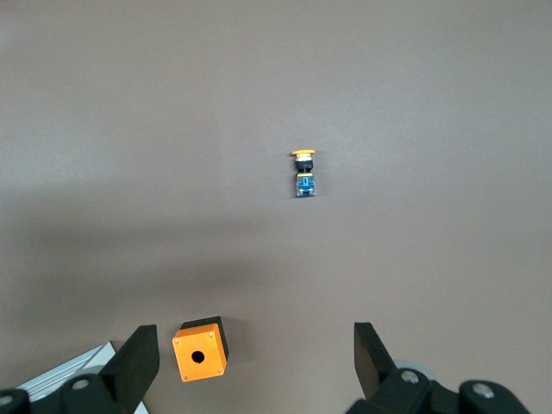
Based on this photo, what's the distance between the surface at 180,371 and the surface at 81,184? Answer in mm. 364 millimeters
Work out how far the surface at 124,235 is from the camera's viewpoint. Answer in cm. 58.9 centimeters
